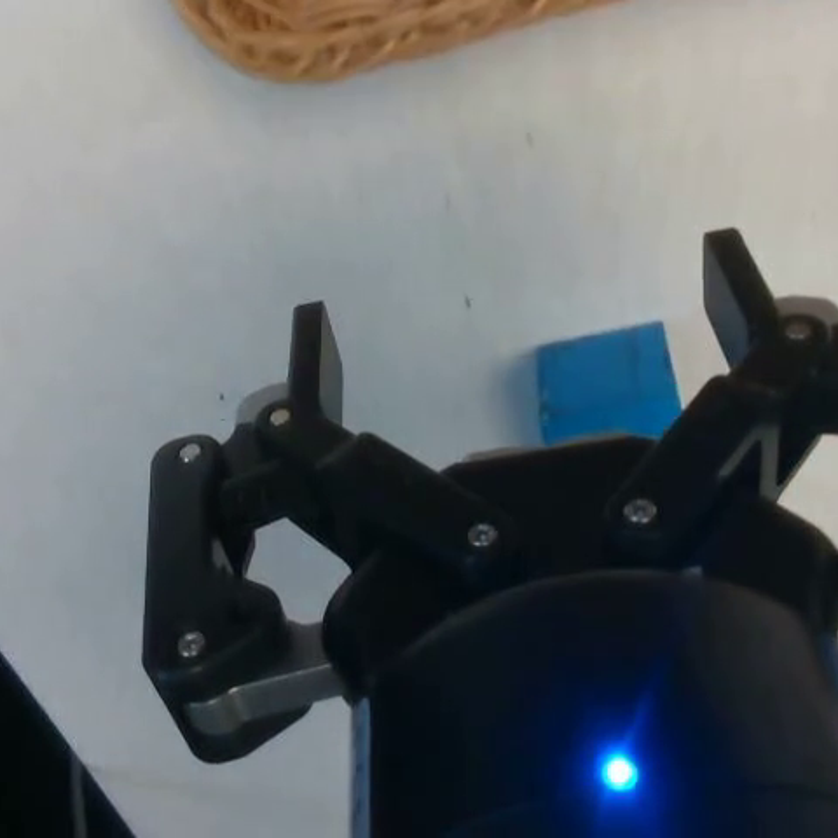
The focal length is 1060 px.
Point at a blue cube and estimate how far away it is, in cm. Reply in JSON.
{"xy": [603, 383], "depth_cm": 38.2}
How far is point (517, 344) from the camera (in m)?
0.416
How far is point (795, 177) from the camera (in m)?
0.366
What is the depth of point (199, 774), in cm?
61.3
